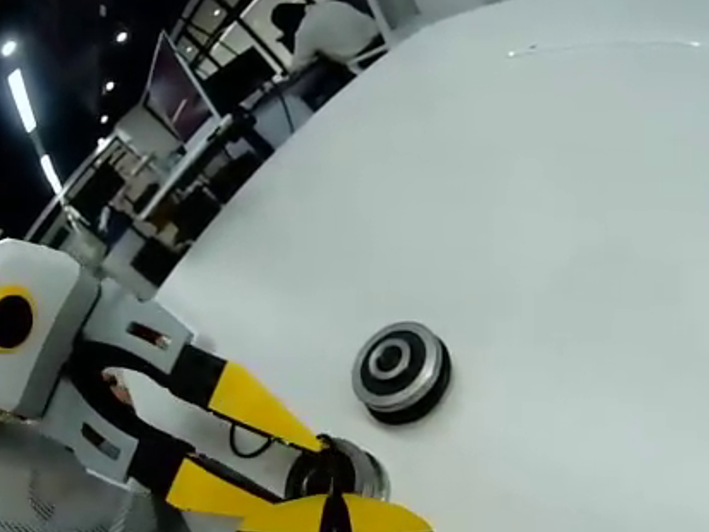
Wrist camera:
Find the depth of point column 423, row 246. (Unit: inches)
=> Approximately 8.8 inches
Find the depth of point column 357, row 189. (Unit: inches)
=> Approximately 13.1 inches
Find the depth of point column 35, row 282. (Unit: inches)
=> Approximately 4.1 inches
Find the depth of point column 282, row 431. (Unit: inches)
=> Approximately 4.7 inches
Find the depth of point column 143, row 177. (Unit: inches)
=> Approximately 136.8 inches
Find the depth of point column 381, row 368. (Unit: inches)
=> Approximately 5.8 inches
